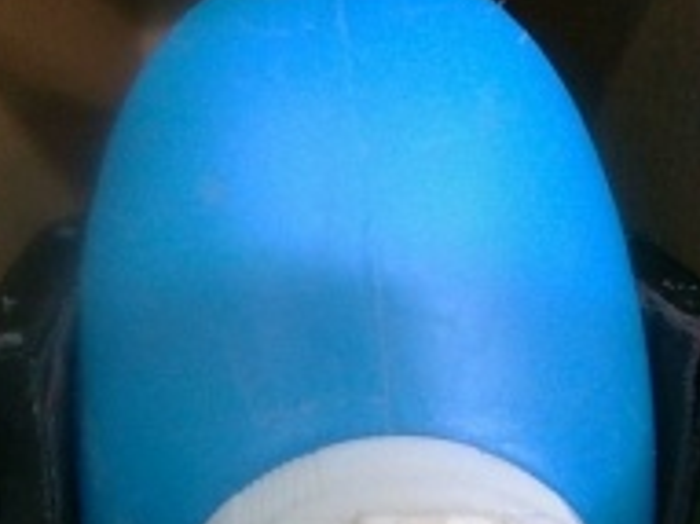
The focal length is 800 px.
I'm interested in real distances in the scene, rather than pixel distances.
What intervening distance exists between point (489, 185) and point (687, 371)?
2.7cm

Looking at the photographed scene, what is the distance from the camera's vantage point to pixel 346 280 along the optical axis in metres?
0.071

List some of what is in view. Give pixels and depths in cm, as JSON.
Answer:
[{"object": "blue bottle", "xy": [360, 272], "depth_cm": 7.2}]

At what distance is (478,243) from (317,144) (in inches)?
0.69

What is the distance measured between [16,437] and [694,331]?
0.213 feet

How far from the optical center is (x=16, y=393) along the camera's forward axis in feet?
0.226

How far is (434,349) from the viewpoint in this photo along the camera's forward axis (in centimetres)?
7.1

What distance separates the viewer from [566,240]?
0.261 ft

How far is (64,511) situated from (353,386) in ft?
0.103

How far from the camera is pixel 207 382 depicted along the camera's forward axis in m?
0.071

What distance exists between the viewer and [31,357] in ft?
0.224

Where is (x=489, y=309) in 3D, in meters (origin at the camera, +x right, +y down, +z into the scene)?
(0.012, 0.004, 0.074)

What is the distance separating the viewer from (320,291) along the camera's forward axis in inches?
2.80

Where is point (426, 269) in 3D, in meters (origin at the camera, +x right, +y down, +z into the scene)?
(0.007, 0.001, 0.073)

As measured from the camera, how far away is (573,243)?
80 millimetres
